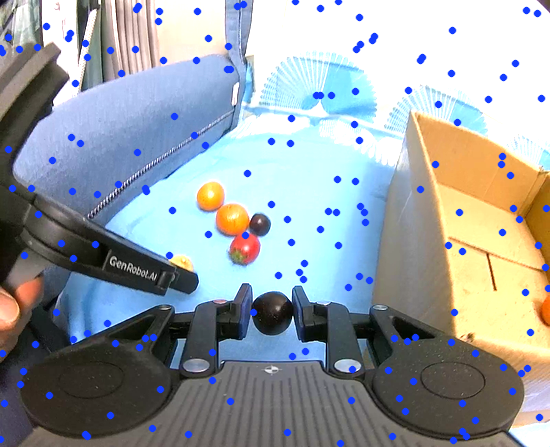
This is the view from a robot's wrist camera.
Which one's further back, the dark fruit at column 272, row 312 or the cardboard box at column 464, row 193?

The cardboard box lies farther out.

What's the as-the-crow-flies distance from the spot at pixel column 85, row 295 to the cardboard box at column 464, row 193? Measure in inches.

21.5 inches

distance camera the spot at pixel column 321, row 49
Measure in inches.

The camera is 18.4 inches from the spot at pixel column 321, row 49.

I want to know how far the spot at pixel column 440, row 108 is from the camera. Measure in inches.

Roughly 17.3 inches.

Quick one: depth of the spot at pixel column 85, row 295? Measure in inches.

About 8.4 inches.

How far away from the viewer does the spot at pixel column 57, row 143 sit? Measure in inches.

It's roughly 8.2 inches from the lens.

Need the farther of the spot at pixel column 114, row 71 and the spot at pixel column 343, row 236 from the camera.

The spot at pixel column 114, row 71 is the farther one.

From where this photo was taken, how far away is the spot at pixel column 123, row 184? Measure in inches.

Its depth is about 12.6 inches.

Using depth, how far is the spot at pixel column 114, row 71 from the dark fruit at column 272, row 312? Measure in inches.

Straight line: 34.7 inches.

